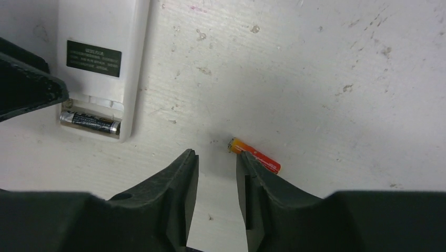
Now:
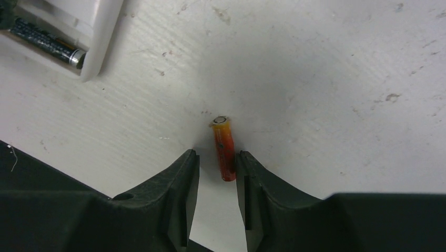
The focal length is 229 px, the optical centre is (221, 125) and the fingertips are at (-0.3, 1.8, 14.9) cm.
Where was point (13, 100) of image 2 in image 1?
[74, 173]
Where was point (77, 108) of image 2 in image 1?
[119, 166]
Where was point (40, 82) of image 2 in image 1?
[91, 153]
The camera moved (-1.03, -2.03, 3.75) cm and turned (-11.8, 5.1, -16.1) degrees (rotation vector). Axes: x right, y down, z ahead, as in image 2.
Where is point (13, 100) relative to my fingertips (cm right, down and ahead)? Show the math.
Same point in image 1: (74, 173)
Lens distortion: small
Corrected for the turn = (74, 173) rotated by (11.8, -5.1, 16.1) degrees = (43, 79)
Disparity in x = 43 - 13 = 30 px
Pixels from centre = 43 - 221 = -178 px
Depth = (focal length * move right - pixels from centre * move ahead) / disparity = (229 * (-1.03) - (-178) * 3.75) / 30 = (-235.87 - (-667.5)) / 30 = 431.63 / 30 = 14.4 cm
Right of the camera: about -13.3 cm
Down from the camera: about -1.6 cm
From the fingertips = (right, down, depth) - fingertips = (-13.3, -1.6, 14.4) - (-0.3, 1.8, 14.9) = (-13.0, -3.4, -0.5) cm
Between the fingers? no
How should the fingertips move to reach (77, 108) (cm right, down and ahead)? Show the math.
Same point in image 1: (119, 166)
Lens distortion: small
Corrected for the turn = (119, 166) rotated by (11.8, -5.1, 16.1) degrees = (93, 86)
Disparity in y = 86 - 108 = -22 px
Pixels from centre = 86 - 125 = -39 px
Depth = (focal length * move down - pixels from centre * move ahead) / disparity = (229 * (-2.03) - (-39) * 3.75) / (-22) = (-464.87 - (-146.25)) / (-22) = -318.62 / (-22) = 14.5 cm
Right of the camera = (x - centre x) * depth / focal length = (77 - 221) * 14.5 / 229 = -9.1 cm
Down from the camera = (y - centre y) * depth / focal length = (108 - 125) * 14.5 / 229 = -1.1 cm
From the fingertips = (right, down, depth) - fingertips = (-9.1, -1.1, 14.5) - (-0.3, 1.8, 14.9) = (-8.8, -2.9, -0.4) cm
Between the fingers? no
